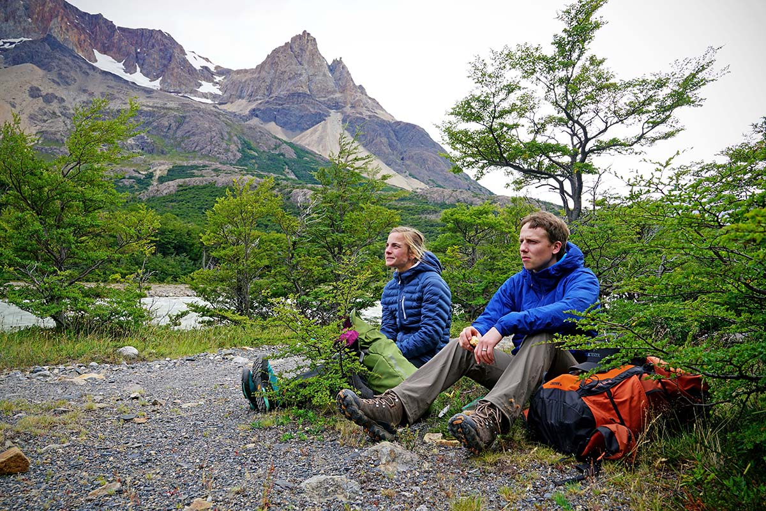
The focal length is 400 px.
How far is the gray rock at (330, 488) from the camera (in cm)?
205.7
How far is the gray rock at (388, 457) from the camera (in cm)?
237.3
